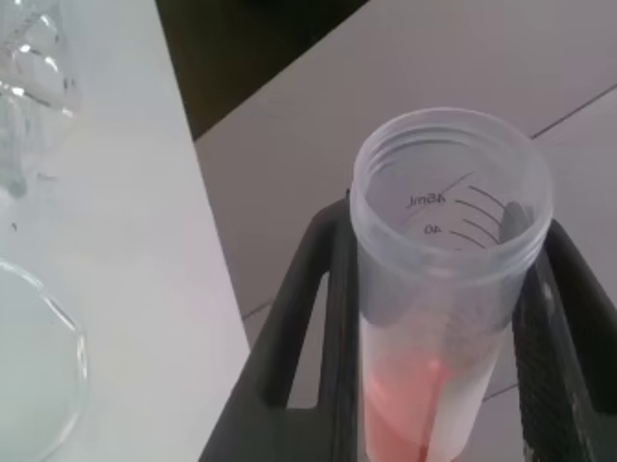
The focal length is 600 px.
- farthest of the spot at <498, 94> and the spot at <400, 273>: the spot at <498, 94>
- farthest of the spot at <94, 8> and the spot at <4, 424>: the spot at <94, 8>
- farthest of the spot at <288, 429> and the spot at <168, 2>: the spot at <168, 2>
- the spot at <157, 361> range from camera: 377 mm
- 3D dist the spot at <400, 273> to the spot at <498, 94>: 1089 mm
